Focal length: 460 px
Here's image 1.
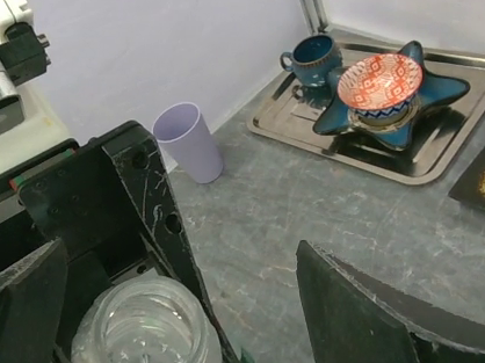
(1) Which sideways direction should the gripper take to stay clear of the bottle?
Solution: right
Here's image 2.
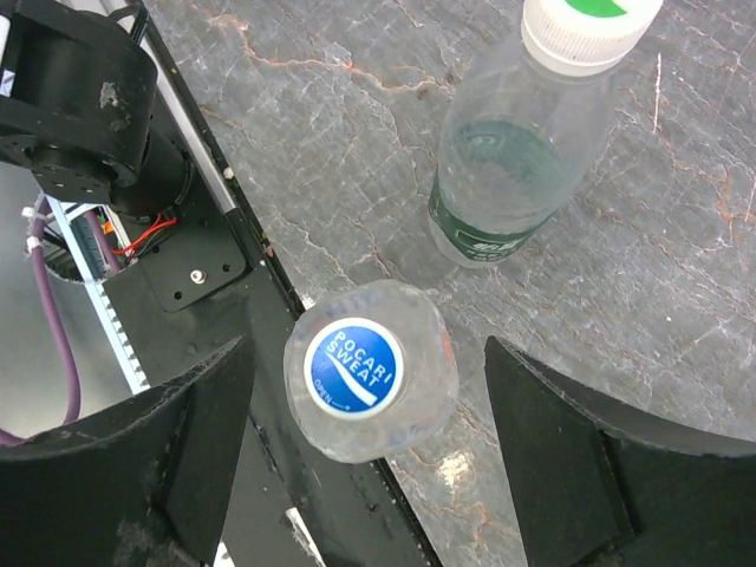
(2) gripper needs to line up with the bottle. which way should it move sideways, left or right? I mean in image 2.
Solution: right
